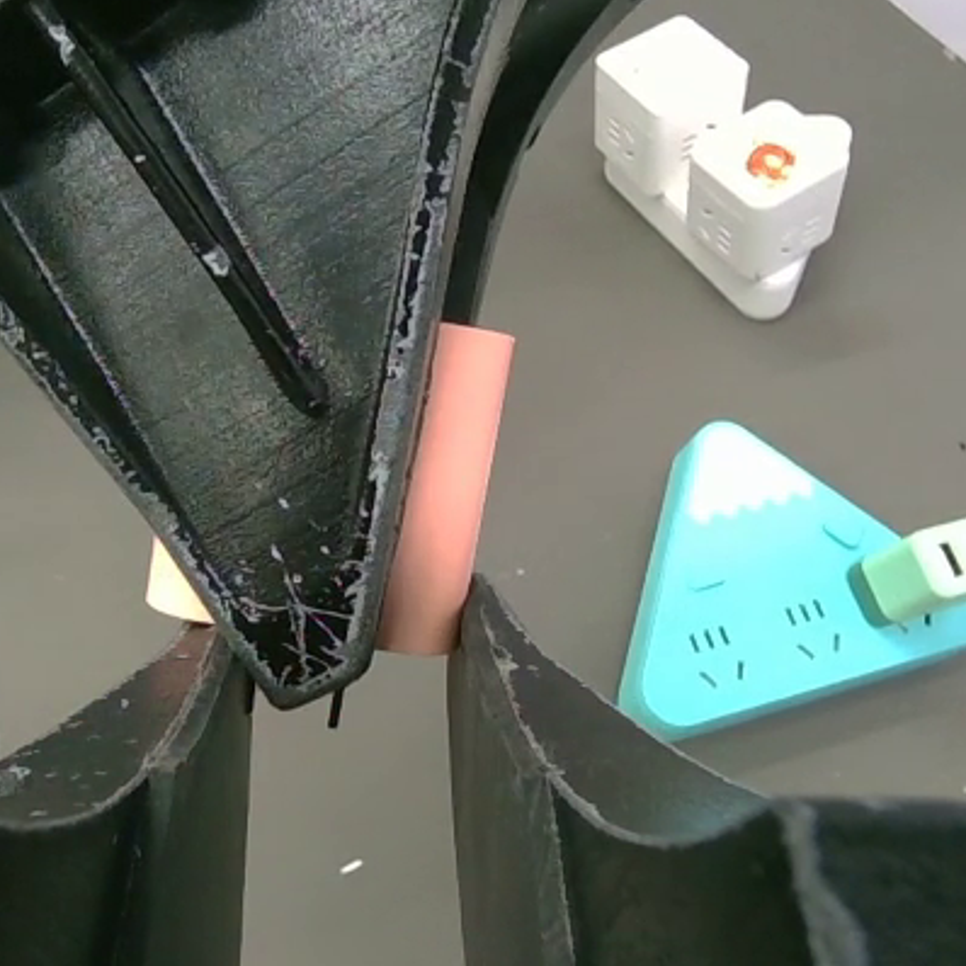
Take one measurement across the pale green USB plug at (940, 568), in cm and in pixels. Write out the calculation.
True size: about 2.7 cm
Edge pixels: (926, 530), (953, 603)
Size in pixels = sqrt((953 - 926)^2 + (603 - 530)^2) = 78 px
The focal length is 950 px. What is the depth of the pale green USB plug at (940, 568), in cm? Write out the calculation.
Depth = focal length * true size / size in pixels = 950 * 2.7 / 78 = 32.9 cm
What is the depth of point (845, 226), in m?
0.565
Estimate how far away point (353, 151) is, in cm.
9.7
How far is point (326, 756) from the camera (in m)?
0.083
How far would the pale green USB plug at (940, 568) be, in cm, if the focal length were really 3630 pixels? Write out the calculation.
Depth = focal length * true size / size in pixels = 3630 * 2.7 / 78 = 125.7 cm
